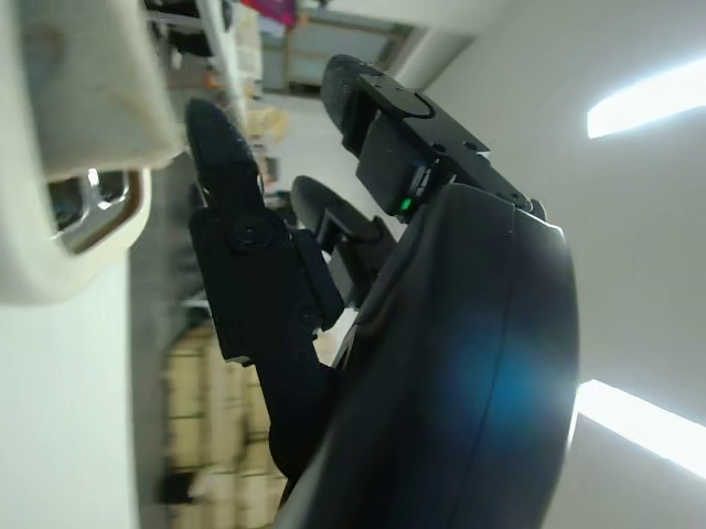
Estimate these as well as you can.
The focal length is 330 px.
Of the spot at pixel <185, 371> and the spot at pixel <638, 31>, which lies nearer to the camera? Answer: The spot at pixel <638, 31>.
Check: the spot at pixel <678, 111> nearer than 8 ft to camera? (Y/N) Answer: Y.
Camera distance of the spot at pixel <672, 168>? Answer: 5.2 ft.
Is the spot at pixel <649, 351> nearer than 9.7 ft to the camera or not? (Y/N) Answer: Y.
does the camera sit more than 10 ft from the spot at pixel <631, 46>
(Y/N) Answer: N.
How far does the spot at pixel <650, 252> lie from the point of view of this shot? Answer: 5.6 ft.
Can you estimate how far the spot at pixel <678, 111> is from the spot at pixel <672, 168>? Answer: 0.9 ft.
